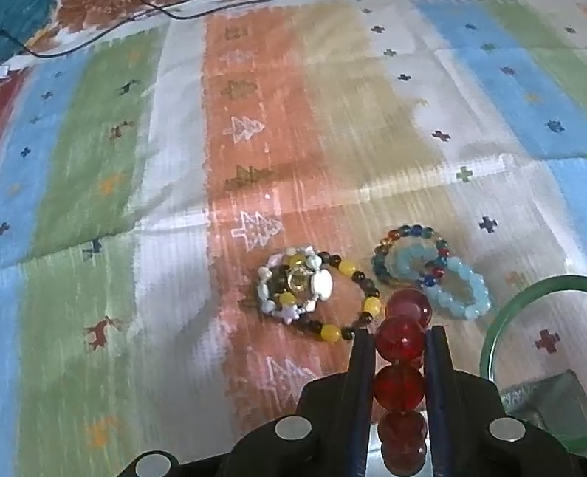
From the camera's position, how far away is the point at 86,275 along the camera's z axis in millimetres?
358

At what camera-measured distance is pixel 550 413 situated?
233 millimetres

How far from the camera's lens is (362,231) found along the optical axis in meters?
0.368

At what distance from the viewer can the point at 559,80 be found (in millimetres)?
481

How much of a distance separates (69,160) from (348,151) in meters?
0.302

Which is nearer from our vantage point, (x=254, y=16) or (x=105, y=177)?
(x=105, y=177)

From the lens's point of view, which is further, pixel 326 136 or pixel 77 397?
pixel 326 136

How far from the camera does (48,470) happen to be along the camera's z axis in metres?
0.261

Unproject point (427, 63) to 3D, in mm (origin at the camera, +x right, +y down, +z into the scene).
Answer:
(156, -214, 505)

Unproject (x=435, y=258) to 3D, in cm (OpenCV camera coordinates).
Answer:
(11.0, 1.5, 34.1)

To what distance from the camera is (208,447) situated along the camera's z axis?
0.266 m

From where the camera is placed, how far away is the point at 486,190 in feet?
1.235

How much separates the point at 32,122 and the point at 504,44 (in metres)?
0.639

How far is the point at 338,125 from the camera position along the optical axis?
17.53 inches

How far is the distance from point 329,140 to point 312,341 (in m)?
0.207

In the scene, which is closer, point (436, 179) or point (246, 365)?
point (246, 365)

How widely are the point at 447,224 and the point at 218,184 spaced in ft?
0.675

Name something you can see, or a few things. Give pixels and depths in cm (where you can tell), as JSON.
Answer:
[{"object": "multicoloured bead bracelet", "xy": [413, 252]}, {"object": "pale blue bead bracelet", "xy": [464, 293]}, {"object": "mixed bead bracelet", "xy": [309, 289]}, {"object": "striped blanket", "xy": [538, 101], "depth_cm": 45.5}]
